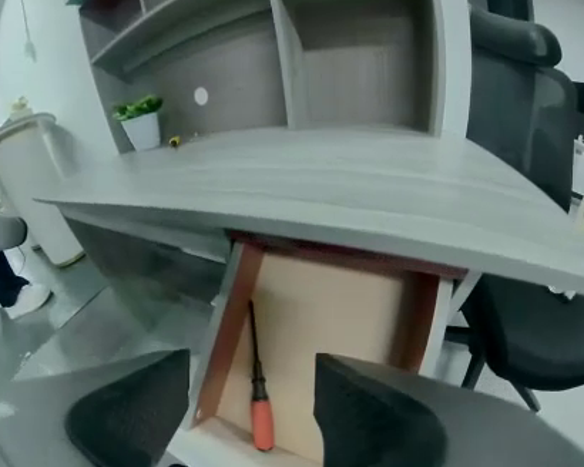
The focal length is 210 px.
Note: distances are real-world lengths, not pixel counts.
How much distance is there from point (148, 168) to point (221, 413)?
35.8cm

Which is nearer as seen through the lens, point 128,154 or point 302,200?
point 302,200

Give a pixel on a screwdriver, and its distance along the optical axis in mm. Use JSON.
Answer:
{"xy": [258, 390], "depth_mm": 193}

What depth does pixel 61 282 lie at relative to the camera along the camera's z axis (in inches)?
24.91

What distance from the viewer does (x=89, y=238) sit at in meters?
0.489

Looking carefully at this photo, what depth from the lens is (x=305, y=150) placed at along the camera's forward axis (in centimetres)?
25.0

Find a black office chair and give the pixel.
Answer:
(544,335)

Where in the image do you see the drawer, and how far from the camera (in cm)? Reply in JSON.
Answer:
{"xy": [305, 321], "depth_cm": 22.0}

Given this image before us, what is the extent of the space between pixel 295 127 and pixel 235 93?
23.3cm

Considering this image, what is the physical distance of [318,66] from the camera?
40.4cm

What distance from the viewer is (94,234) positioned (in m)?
0.505

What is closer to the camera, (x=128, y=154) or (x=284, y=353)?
(x=284, y=353)

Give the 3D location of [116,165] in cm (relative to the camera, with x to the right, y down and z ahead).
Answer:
(-40.4, -17.0, 39.5)

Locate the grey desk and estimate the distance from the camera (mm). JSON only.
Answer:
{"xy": [341, 198], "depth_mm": 130}

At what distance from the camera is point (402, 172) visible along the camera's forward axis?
0.168 m

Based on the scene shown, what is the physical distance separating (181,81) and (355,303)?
691 millimetres

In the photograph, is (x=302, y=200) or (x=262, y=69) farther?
(x=262, y=69)

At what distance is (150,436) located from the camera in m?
0.047

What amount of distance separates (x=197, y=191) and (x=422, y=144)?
287mm

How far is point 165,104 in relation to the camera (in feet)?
1.812

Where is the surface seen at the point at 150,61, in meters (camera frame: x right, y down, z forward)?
(-0.402, -0.542, 0.475)
